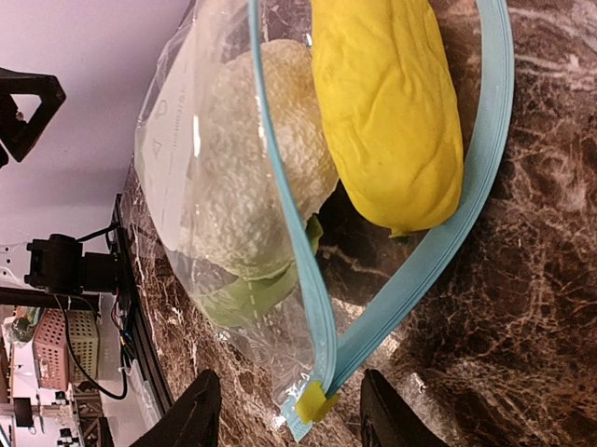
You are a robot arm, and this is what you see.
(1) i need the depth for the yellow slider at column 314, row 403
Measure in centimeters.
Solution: 9.1
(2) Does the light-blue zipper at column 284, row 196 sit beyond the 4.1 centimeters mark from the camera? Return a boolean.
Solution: true
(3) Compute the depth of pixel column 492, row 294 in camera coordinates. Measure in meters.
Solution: 0.087
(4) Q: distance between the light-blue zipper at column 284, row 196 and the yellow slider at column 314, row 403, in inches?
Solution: 2.6
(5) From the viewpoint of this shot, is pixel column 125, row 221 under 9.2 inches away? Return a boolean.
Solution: false
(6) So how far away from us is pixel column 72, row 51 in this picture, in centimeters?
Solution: 41.7
